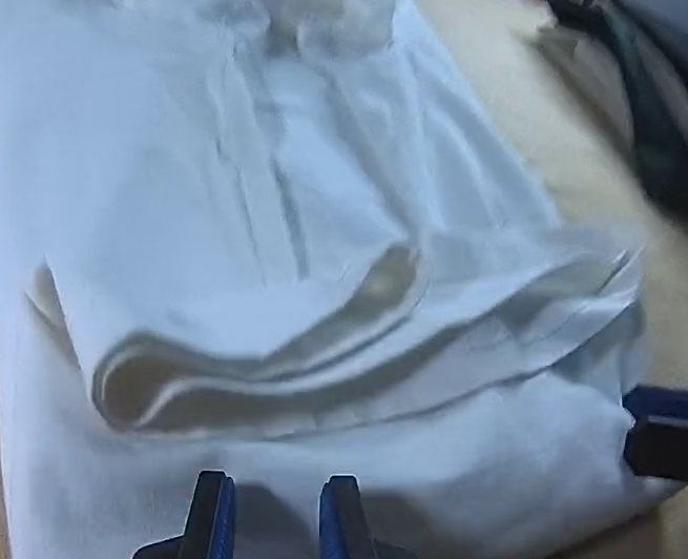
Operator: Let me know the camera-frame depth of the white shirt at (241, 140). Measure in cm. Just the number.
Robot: 22.2
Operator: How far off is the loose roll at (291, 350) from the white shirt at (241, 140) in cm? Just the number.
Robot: 10.1
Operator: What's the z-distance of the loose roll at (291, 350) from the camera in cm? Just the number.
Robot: 14.9
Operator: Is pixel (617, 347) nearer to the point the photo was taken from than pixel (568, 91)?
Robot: yes
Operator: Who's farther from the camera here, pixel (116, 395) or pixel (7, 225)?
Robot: pixel (7, 225)
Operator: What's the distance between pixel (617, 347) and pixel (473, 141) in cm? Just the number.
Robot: 12.6
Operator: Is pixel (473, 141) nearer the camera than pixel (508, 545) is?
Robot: no
